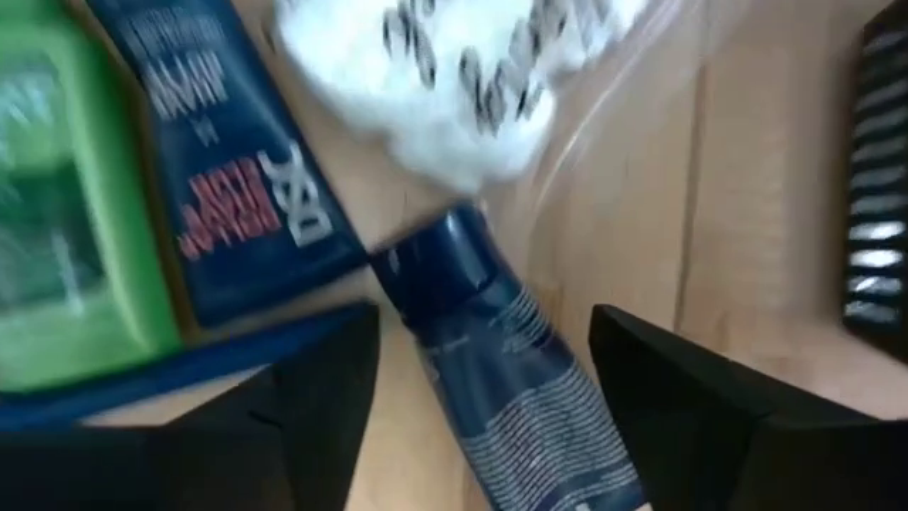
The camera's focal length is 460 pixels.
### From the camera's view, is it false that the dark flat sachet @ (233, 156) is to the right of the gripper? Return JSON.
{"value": "yes"}

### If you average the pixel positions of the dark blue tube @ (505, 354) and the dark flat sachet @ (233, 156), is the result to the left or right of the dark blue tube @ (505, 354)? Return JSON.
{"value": "left"}

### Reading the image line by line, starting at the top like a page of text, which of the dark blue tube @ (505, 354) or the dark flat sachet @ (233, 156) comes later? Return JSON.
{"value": "the dark blue tube"}

